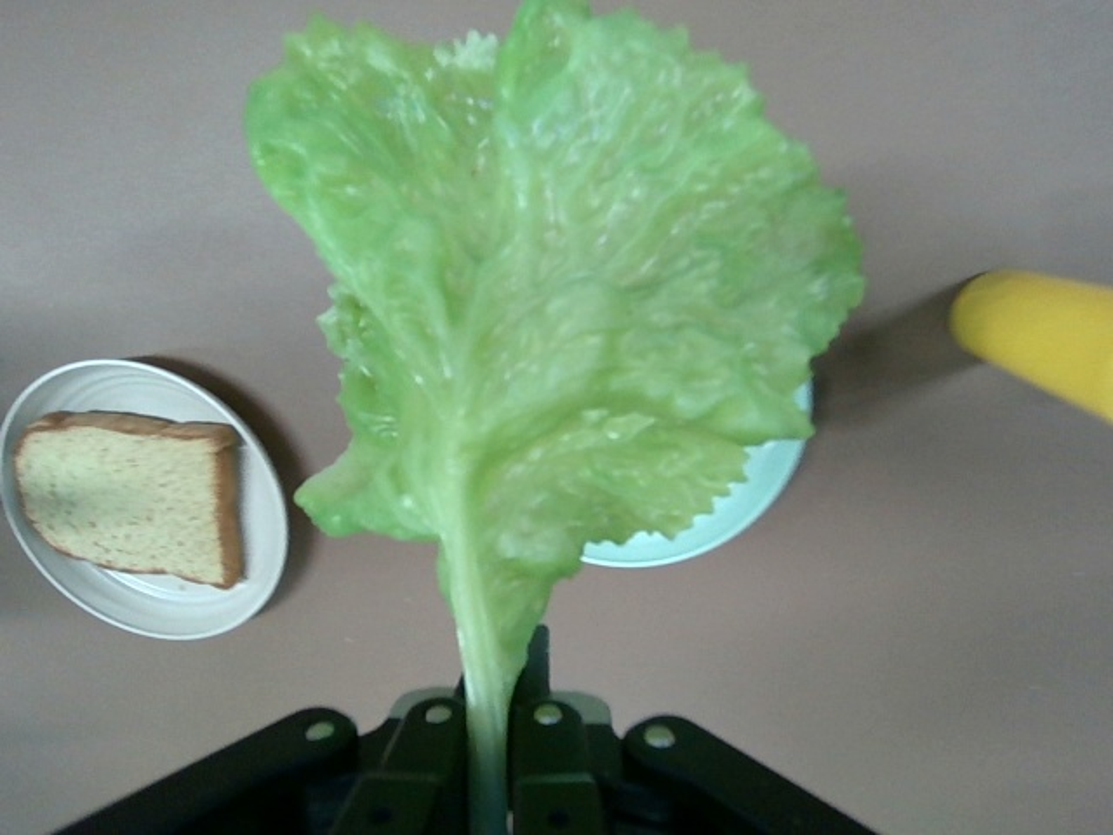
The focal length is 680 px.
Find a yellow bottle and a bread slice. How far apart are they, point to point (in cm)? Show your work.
Yellow bottle: pixel (1037, 326), depth: about 28.2 cm
Bread slice: pixel (126, 491), depth: about 43.5 cm
Difference across the image: about 49.3 cm
Depth difference = 43.5 - 28.2 = 15.3 cm
Straight-line distance = sqrt(difference across the image^2 + depth difference^2) = sqrt(49.3^2 + 15.3^2) = 51.6 cm
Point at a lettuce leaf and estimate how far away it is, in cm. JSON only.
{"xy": [593, 265], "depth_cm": 13.0}
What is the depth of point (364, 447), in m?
0.15
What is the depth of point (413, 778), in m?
0.09
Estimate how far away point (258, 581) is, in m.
0.46
